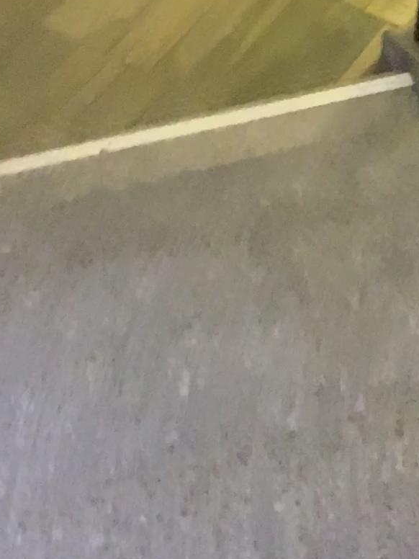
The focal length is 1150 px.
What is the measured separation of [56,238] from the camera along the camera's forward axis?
8.96ft

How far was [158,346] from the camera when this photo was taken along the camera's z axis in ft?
7.55

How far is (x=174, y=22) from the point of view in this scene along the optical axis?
356 cm

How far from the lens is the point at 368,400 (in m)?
2.03

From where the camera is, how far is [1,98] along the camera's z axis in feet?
11.1

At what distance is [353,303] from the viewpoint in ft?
7.59

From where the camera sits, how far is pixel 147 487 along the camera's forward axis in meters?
1.93
